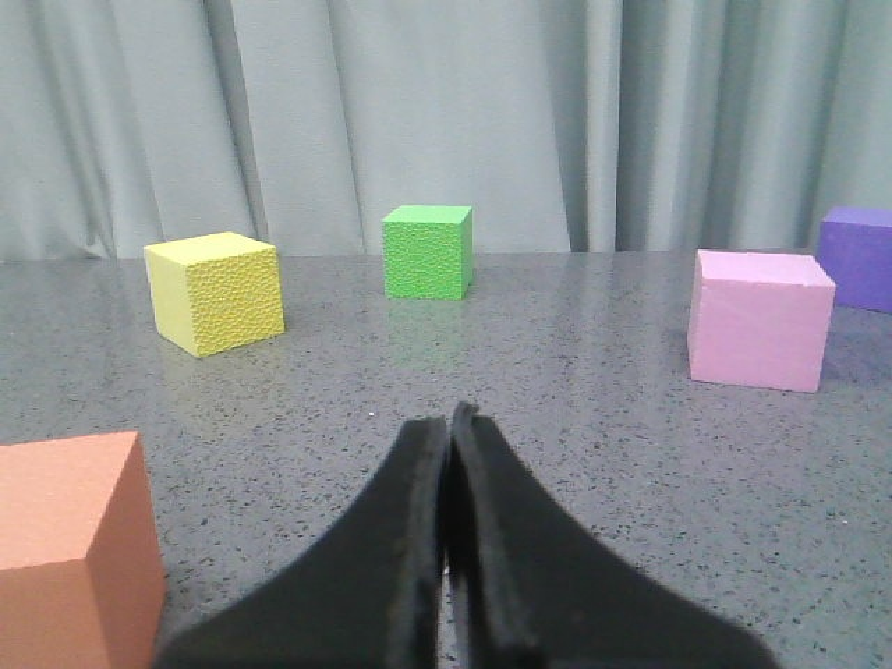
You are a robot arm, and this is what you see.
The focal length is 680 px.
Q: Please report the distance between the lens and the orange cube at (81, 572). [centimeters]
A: 15.8 cm or so.
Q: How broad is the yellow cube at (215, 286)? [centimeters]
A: Somewhere near 8.1 cm.
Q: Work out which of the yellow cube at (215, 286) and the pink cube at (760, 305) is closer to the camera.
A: The pink cube is in front.
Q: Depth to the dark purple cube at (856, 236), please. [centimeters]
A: Roughly 47.4 cm from the viewpoint.
